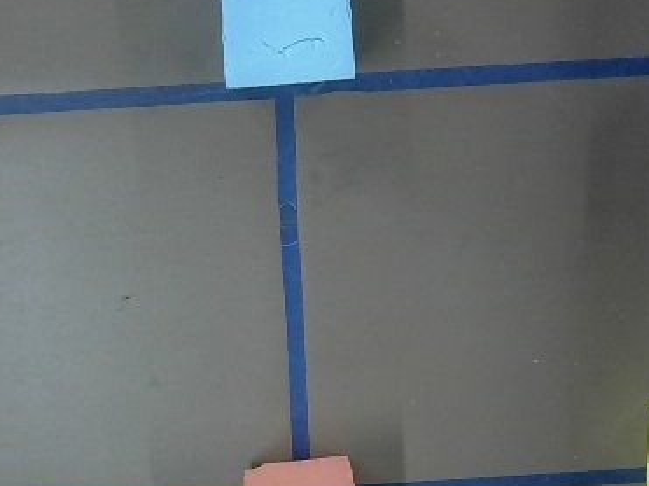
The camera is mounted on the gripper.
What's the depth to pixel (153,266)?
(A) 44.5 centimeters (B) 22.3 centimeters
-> A
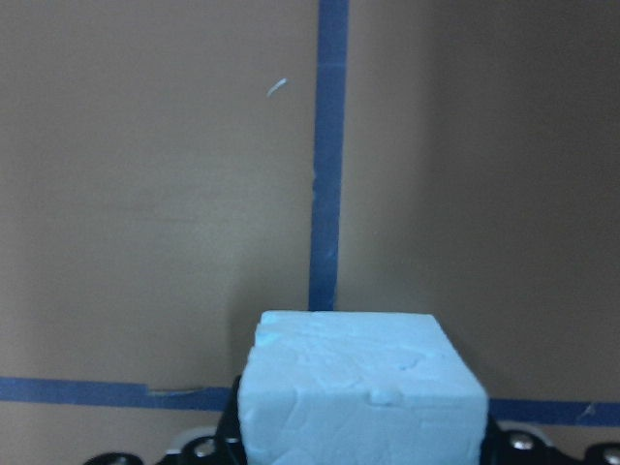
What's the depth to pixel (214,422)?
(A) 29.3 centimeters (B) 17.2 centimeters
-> B
